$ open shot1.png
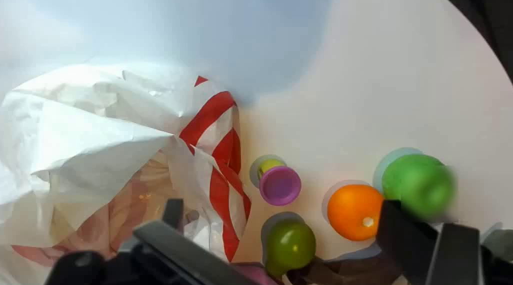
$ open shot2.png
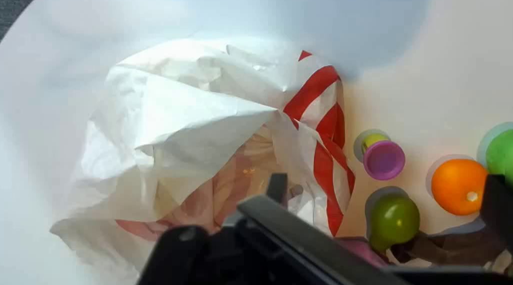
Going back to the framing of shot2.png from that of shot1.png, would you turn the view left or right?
left
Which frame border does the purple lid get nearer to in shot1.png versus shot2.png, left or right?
left
